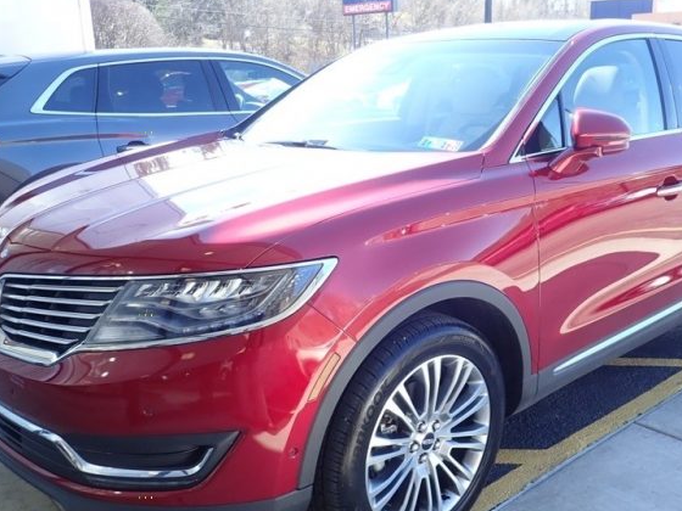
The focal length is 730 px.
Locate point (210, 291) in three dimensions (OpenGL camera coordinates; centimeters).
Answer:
(-37, -10, -209)

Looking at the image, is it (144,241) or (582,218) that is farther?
(582,218)

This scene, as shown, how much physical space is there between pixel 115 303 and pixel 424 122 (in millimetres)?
1581

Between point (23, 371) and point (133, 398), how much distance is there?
0.44m

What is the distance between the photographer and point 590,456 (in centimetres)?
313

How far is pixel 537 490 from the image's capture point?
2906mm

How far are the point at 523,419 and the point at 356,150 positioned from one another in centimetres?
161

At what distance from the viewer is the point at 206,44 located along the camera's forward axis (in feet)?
146

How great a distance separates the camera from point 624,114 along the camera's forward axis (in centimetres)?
335

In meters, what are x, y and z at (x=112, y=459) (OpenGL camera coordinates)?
(-0.66, -0.60, -2.17)

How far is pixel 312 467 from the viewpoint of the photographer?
2218 millimetres

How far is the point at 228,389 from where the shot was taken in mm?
2046

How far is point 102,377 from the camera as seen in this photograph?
2088mm

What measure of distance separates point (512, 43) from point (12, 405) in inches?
99.6

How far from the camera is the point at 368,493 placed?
2355 mm

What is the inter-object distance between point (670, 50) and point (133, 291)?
303 cm

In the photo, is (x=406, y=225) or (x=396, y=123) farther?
(x=396, y=123)

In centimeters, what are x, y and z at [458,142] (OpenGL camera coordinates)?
(47, 45, -288)

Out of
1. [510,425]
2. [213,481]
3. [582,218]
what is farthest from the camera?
[510,425]

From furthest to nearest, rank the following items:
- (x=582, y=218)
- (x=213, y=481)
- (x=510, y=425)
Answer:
1. (x=510, y=425)
2. (x=582, y=218)
3. (x=213, y=481)

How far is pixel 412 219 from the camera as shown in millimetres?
2377

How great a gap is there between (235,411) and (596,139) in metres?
1.76

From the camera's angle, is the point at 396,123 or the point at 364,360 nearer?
the point at 364,360
